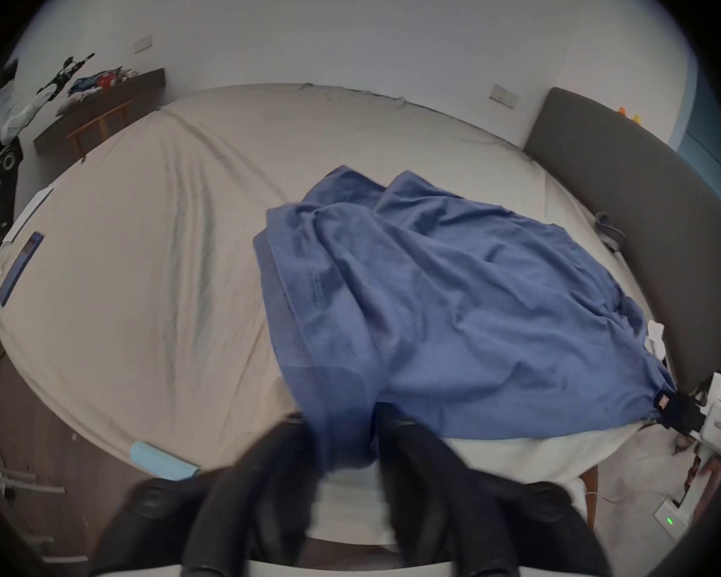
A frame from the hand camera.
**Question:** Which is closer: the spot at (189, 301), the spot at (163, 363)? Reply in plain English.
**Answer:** The spot at (163, 363), it seems.

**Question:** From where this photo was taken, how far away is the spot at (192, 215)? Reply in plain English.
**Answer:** Estimated at 220 mm.

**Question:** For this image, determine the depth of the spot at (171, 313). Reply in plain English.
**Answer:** Its depth is about 154 mm.

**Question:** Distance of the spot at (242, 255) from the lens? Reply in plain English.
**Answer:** It's about 200 mm away.

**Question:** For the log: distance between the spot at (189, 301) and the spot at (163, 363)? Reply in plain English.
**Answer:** roughly 56 mm

